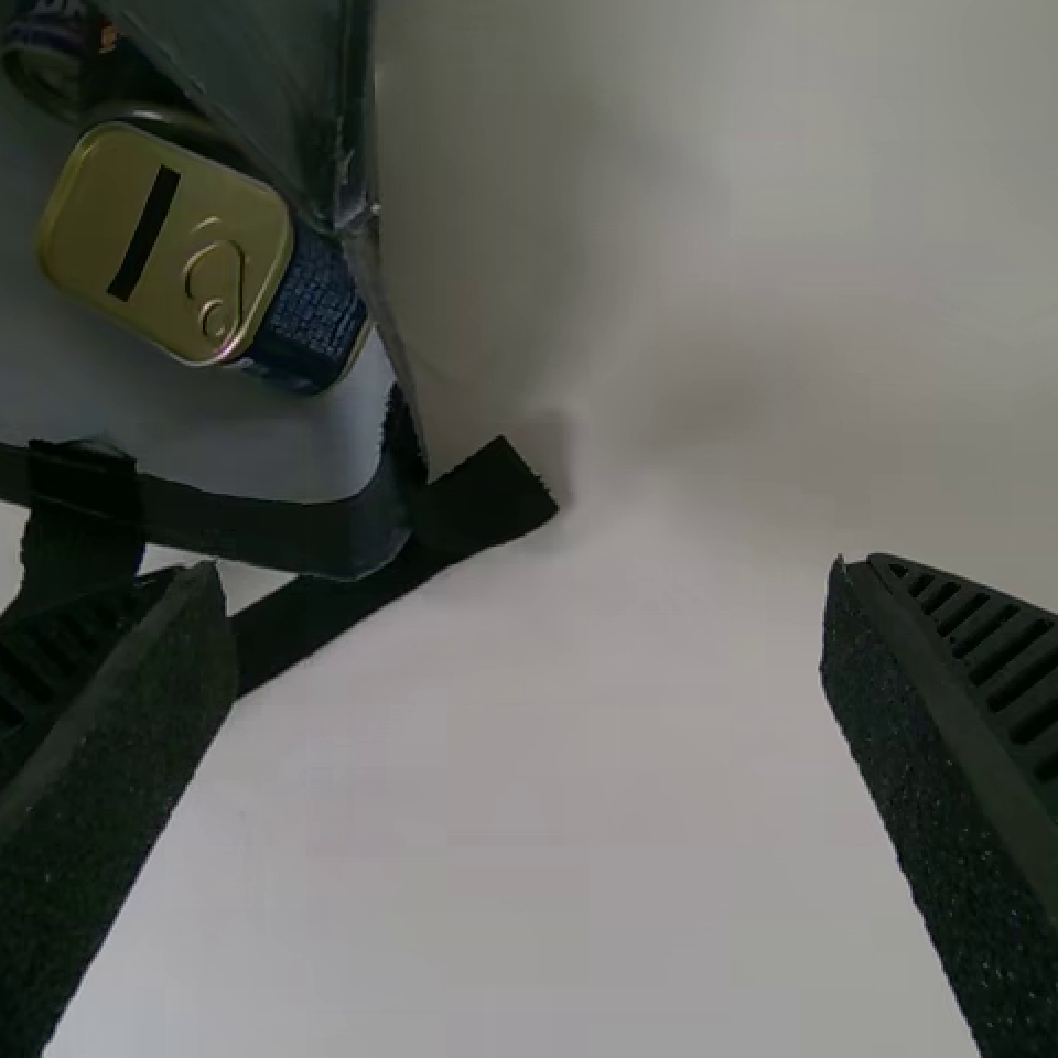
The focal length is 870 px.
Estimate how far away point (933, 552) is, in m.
0.201
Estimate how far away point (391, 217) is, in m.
0.295
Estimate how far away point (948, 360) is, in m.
0.211
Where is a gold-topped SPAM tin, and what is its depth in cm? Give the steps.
Pixel: (170, 241)
Edge pixels: (124, 322), (205, 159)
Apparent size = sqrt((205 - 124)^2 + (322 - 159)^2) = 182 px
Actual size ≈ 5.5 cm
Depth = focal length * actual size / apparent size = 870 * 5.5 / 182 = 26.3 cm
